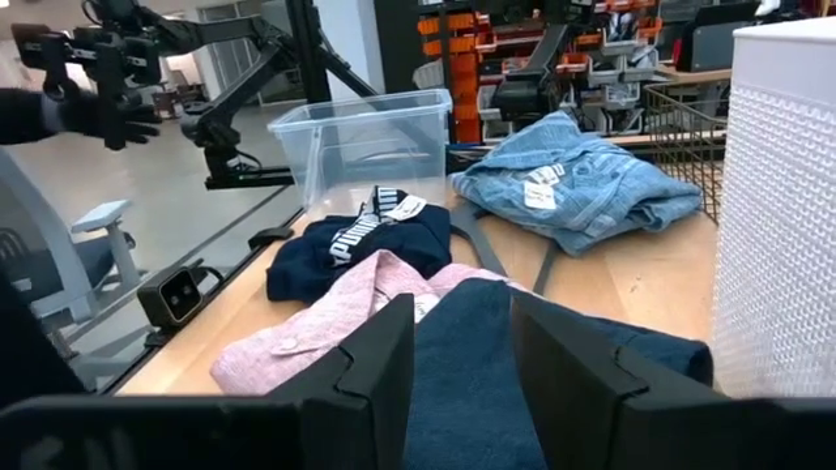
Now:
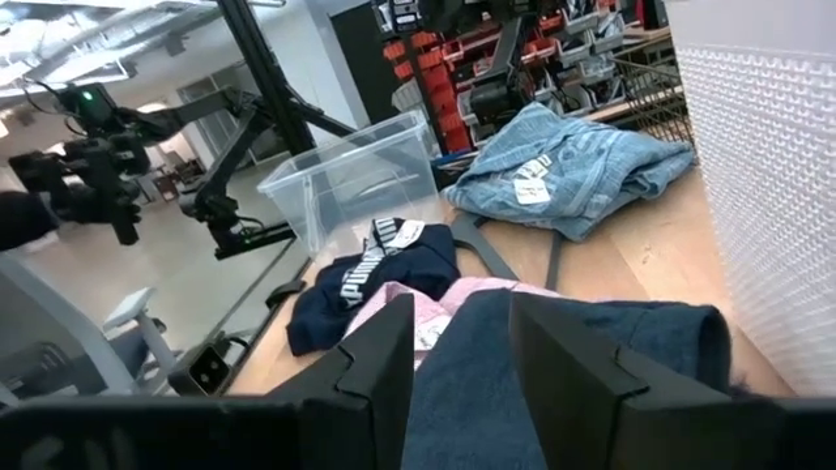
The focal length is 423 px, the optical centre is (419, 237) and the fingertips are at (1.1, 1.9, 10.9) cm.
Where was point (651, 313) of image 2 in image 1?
[641, 337]
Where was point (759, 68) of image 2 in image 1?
[821, 123]
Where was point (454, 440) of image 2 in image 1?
[428, 414]
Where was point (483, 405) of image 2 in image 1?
[462, 386]
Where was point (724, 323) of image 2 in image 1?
[711, 361]
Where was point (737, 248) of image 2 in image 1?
[735, 296]
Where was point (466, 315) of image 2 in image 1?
[456, 299]
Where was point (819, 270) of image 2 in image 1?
[818, 332]
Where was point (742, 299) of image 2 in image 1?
[725, 345]
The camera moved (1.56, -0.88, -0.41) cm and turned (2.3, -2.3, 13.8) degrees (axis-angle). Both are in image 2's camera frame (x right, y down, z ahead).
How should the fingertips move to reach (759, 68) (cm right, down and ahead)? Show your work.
In image 1: (821, 123)
Lens distortion: small
Without the rotation = (821, 123) rotated by (-2.3, 2.3, -13.8) degrees = (810, 41)
Disparity in x = 810 - 759 = 51 px
Pixels from centre = 810 - 419 = 391 px
Depth = (focal length · move right - pixels from centre · move ahead) / disparity = (423 · 1.56 - 391 · (-0.41)) / 51 = (659.88 - (-160.31)) / 51 = 820.19 / 51 = 16.1 cm
Right of the camera ≈ 13.1 cm
Down from the camera ≈ -6.5 cm
From the fingertips = (right, down, depth) - fingertips = (13.1, -6.5, 16.1) - (1.1, 1.9, 10.9) = (12.0, -8.4, 5.2) cm
Would the fingertips close on that exact spot? no
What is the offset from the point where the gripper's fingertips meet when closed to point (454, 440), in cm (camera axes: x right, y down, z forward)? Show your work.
In image 1: (428, 414)
Lens distortion: small
Without the rotation = (428, 414) rotated by (-2.3, 2.3, -13.8) degrees = (490, 425)
Disparity in x = 490 - 454 = 36 px
Pixels from centre = 490 - 419 = 71 px
Depth = (focal length · move right - pixels from centre · move ahead) / disparity = (423 · 1.56 - 71 · (-0.41)) / 36 = (659.88 - (-29.11)) / 36 = 688.99 / 36 = 19.1 cm
Right of the camera = (x - centre x) · depth / focal length = (454 - 419) · 19.1 / 423 = 1.6 cm
Down from the camera = (y - centre y) · depth / focal length = (440 - 237) · 19.1 / 423 = 9.2 cm
From the fingertips = (right, down, depth) - fingertips = (1.6, 9.2, 19.1) - (1.1, 1.9, 10.9) = (0.5, 7.3, 8.2) cm
Would the fingertips close on that exact spot? no
